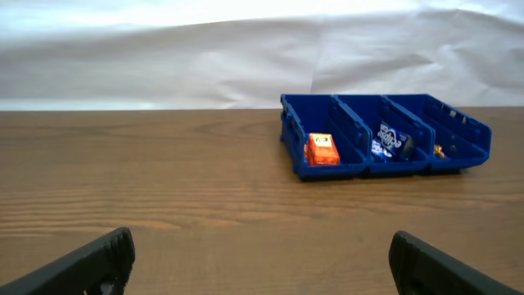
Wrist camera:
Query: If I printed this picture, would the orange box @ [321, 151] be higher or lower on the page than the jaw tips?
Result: Higher
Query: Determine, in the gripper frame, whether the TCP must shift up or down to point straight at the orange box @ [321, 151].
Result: Down
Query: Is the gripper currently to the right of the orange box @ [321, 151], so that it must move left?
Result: No
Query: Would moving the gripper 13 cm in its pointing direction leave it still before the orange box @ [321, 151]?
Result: Yes
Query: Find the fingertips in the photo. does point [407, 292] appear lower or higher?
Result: Lower
